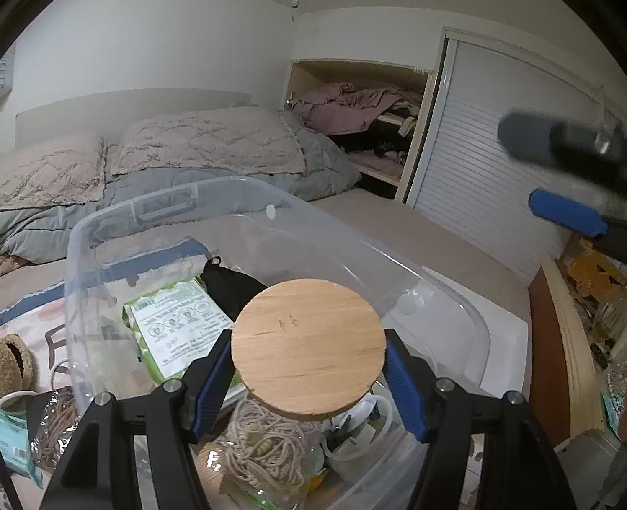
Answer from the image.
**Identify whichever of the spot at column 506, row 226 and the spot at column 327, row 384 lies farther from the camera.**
The spot at column 506, row 226.

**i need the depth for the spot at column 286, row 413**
0.08 meters.

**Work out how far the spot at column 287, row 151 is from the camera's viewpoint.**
0.88 meters.

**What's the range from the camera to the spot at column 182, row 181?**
0.65 meters.

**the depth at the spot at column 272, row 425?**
0.17 meters.

